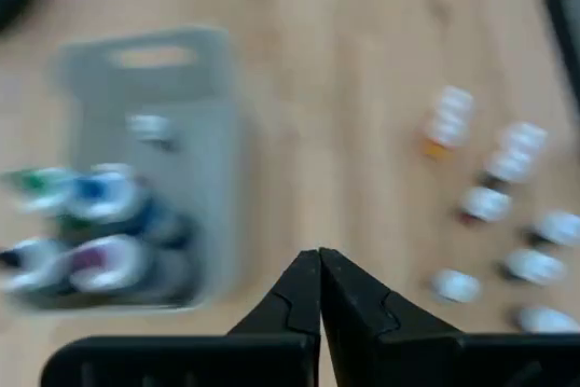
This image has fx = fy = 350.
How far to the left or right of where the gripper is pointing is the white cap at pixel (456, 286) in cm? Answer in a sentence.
With respect to the gripper tips, the lateral displacement of the white cap at pixel (456, 286) is 11.2 centimetres right.
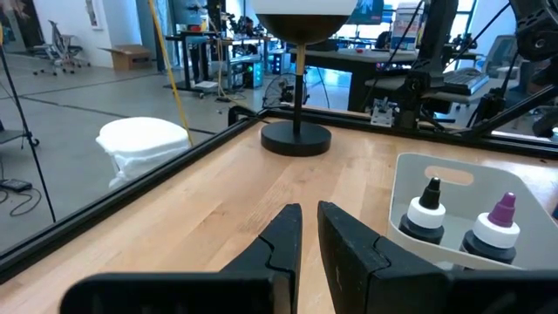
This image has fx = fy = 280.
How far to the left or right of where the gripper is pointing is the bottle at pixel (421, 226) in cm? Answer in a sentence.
With respect to the gripper tips, the lateral displacement of the bottle at pixel (421, 226) is 10.6 centimetres right.
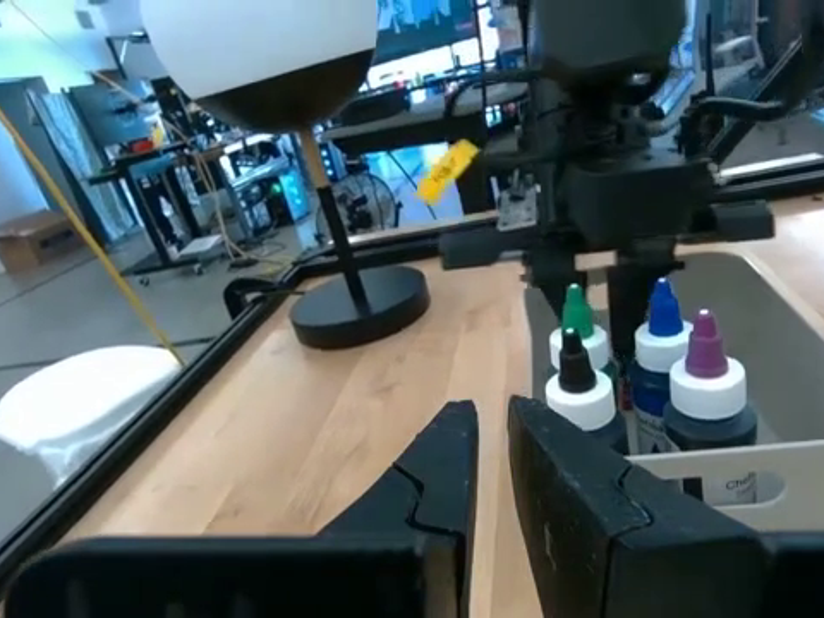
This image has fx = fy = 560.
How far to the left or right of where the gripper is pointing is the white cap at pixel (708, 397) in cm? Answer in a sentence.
With respect to the gripper tips, the lateral displacement of the white cap at pixel (708, 397) is 9.6 centimetres right.
